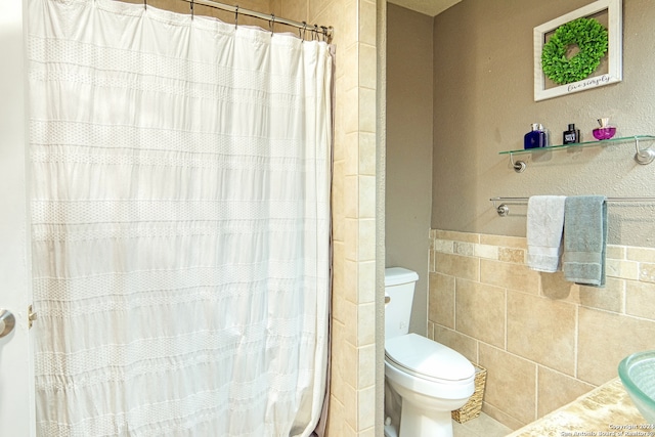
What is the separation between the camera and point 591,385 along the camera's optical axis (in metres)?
1.51

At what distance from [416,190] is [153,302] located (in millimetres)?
1674

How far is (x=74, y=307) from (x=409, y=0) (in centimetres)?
236

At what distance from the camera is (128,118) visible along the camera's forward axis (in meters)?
1.17

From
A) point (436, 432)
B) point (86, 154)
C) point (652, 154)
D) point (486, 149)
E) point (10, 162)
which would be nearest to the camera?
point (10, 162)

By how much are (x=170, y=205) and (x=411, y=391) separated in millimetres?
1337

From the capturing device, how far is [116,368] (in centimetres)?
117

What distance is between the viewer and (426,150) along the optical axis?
229 cm

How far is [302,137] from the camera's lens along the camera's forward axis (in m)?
1.46

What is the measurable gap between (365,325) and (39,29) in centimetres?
150

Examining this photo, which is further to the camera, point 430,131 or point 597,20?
point 430,131

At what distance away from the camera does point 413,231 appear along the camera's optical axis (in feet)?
7.37

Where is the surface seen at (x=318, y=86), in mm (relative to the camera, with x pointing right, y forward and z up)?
(-37, 1450, 569)

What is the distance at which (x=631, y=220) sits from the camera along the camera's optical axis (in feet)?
4.59

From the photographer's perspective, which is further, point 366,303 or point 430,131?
point 430,131

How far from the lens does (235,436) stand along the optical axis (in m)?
1.37

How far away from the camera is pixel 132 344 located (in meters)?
1.20

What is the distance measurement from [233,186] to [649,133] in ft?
5.50

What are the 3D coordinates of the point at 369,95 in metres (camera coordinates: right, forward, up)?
(0.17, 1.35, 0.49)

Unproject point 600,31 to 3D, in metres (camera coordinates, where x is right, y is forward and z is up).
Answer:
(1.18, 1.46, 0.81)

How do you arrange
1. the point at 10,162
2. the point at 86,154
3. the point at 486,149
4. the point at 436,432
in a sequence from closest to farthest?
the point at 10,162 < the point at 86,154 < the point at 436,432 < the point at 486,149

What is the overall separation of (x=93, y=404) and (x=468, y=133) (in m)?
2.23
